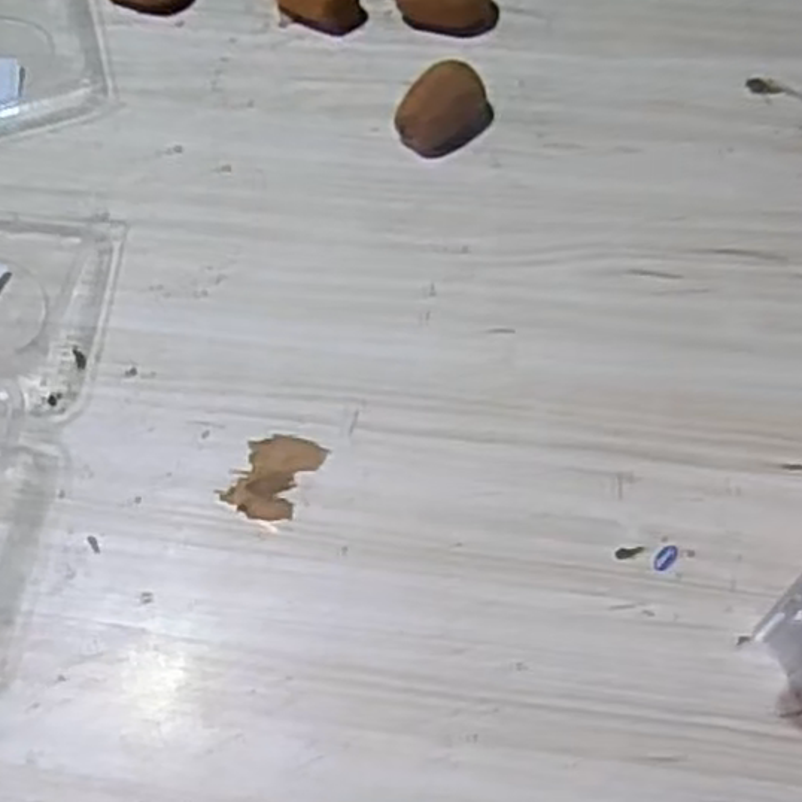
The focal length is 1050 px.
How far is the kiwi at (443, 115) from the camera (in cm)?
78.9
